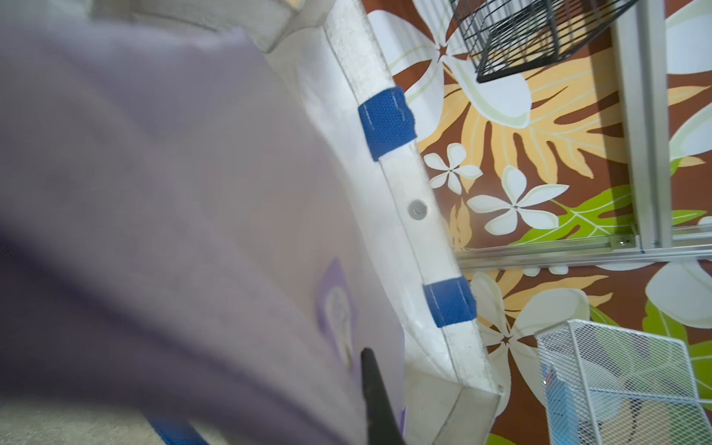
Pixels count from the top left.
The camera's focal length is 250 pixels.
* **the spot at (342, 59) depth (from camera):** 17.3cm.
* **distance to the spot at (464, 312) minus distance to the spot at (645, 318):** -13.5cm.
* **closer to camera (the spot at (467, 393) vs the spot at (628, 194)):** The spot at (467, 393).
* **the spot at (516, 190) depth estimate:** 41.6cm.
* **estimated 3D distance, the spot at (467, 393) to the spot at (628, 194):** 36.6cm.
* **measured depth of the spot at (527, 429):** 33.2cm.
